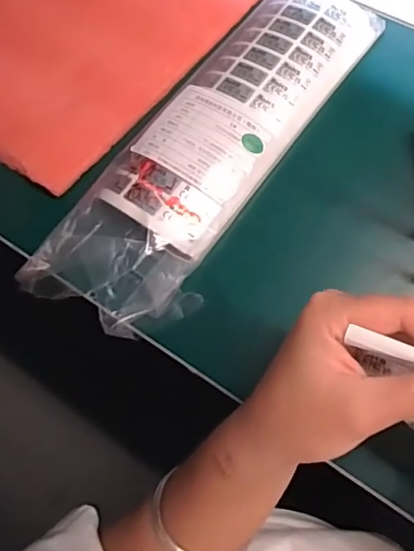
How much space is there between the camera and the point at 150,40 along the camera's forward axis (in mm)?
440

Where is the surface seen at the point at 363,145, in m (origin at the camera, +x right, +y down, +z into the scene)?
(0.129, -0.110, 0.381)

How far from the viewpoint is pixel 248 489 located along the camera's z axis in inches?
11.00

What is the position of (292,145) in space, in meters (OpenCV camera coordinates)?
(0.070, -0.109, 0.387)

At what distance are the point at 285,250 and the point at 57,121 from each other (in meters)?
0.215

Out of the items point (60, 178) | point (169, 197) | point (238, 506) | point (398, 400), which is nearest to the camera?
point (398, 400)

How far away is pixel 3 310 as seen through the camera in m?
1.497

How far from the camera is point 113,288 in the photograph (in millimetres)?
390

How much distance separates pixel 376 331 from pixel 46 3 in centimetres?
41.1

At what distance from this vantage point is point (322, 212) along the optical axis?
378 millimetres

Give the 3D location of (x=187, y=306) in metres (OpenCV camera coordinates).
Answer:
(-0.009, 0.016, 0.386)

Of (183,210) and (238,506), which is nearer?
(238,506)

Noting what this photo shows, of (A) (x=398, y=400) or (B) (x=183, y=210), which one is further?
(B) (x=183, y=210)

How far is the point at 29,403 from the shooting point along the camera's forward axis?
1644 millimetres

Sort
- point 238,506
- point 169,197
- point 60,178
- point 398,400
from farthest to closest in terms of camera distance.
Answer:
point 60,178 → point 169,197 → point 238,506 → point 398,400

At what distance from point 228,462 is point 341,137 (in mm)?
249

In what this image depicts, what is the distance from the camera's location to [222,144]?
37.7 cm

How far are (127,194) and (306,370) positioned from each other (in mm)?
209

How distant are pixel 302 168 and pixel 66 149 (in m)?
0.192

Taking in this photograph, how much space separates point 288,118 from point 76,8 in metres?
0.224

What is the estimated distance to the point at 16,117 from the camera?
0.426m

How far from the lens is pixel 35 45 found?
424 mm
